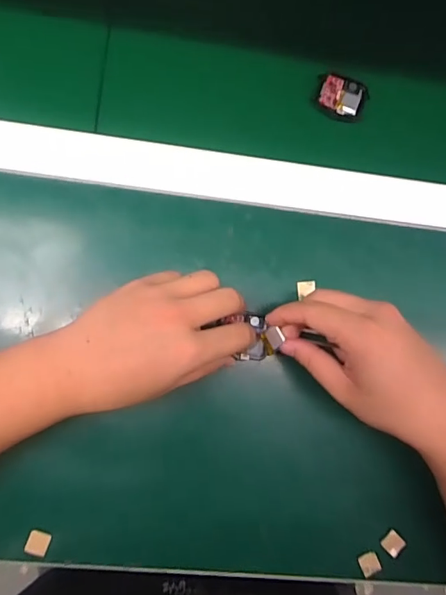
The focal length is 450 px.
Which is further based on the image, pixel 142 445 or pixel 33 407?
pixel 142 445

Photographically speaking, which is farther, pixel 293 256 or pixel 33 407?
pixel 293 256

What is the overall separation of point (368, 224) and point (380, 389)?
0.161 meters

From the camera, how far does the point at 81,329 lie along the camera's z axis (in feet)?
0.967

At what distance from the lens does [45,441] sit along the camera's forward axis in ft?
1.154

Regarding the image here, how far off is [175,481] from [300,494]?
0.336ft

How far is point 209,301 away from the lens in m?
0.302

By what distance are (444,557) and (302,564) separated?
4.53 inches

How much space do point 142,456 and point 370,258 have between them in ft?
0.838

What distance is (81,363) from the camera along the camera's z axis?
28.5 centimetres

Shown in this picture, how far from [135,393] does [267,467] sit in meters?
0.143

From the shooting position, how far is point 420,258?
15.23 inches

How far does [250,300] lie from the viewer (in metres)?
0.375

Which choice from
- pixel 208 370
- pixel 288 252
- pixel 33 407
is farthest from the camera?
pixel 288 252

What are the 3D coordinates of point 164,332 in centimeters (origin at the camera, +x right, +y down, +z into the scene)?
(-3.7, 2.2, 28.2)

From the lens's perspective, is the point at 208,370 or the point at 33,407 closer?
the point at 33,407

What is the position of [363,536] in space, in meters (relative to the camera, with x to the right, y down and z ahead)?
(0.116, 0.198, 0.368)

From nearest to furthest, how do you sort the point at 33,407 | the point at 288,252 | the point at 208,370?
1. the point at 33,407
2. the point at 208,370
3. the point at 288,252

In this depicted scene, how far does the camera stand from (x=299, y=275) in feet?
1.242

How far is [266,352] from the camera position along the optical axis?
0.359 m

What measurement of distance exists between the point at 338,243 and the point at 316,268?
0.031m

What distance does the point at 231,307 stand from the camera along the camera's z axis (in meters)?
0.307

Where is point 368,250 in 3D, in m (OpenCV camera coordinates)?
(0.127, -0.041, 0.389)
